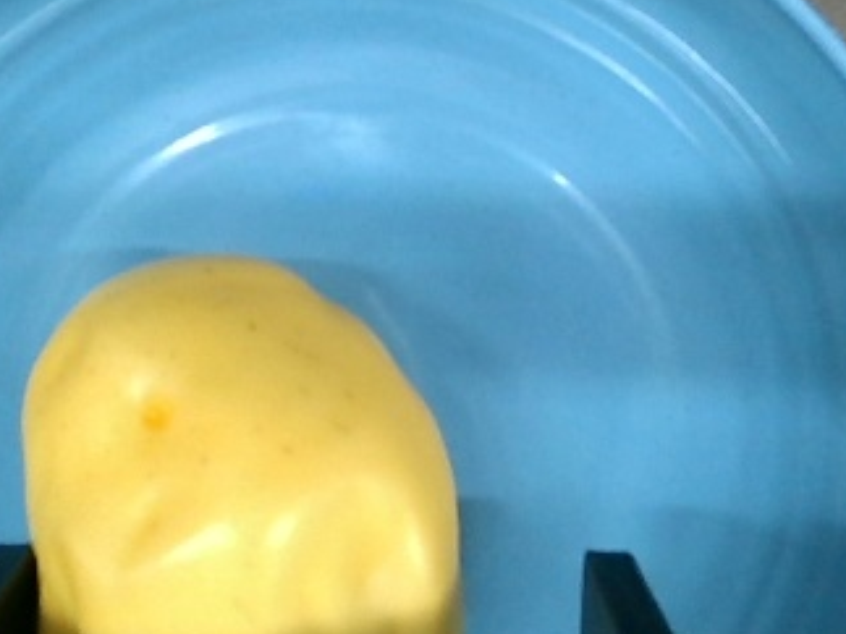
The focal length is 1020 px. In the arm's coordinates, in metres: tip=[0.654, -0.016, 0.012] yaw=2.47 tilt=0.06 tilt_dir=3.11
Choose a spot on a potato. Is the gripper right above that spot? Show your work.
Potato: pixel (244, 525)
Going straight down, the gripper lands at: (322, 582)
Offset right in the image ≈ -0.009 m
Offset up in the image ≈ 0.025 m
Image right, in the arm's axes = (cos(yaw), sin(yaw)) = (cos(2.47), sin(2.47)) = (-0.783, 0.622)
Image up, in the arm's axes = (-sin(yaw), cos(yaw)) = (-0.622, -0.783)
Move = offset right * image right + offset up * image up = -0.009 * (-0.783, 0.622) + 0.025 * (-0.622, -0.783) = (-0.009, -0.025) m
Goal = tip + move = (0.654, -0.016) + (-0.009, -0.025) = (0.645, -0.041) m
Distance to move = sqrt((-0.009)^2 + (-0.025)^2) = 0.027 m
Lined up (within 0.02 m)? 0.027 >= 0.02, so no
